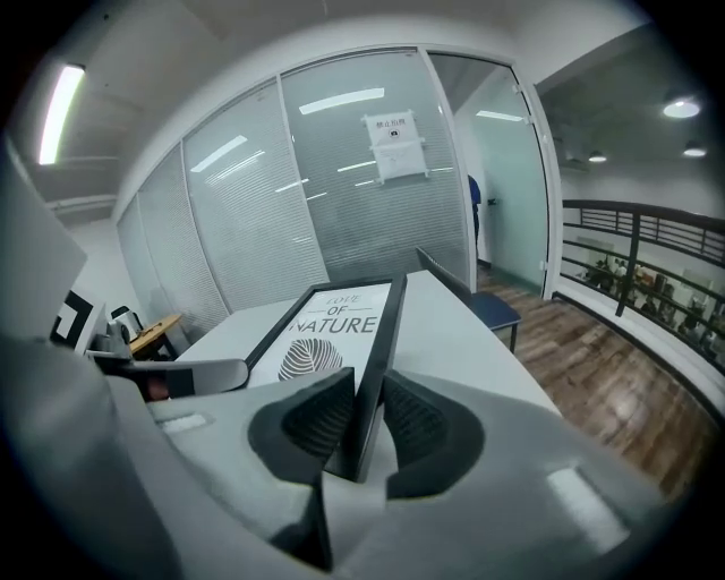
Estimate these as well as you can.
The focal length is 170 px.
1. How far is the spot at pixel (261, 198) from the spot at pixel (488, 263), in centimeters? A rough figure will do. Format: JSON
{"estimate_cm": 301}
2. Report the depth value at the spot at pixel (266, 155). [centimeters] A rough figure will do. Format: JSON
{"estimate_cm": 101}
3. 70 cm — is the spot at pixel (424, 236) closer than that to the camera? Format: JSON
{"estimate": false}
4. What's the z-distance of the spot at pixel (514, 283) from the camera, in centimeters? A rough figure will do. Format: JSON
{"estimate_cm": 188}
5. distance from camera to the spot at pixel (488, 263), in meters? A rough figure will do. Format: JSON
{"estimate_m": 2.35}
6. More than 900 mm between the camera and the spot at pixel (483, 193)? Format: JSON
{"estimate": true}
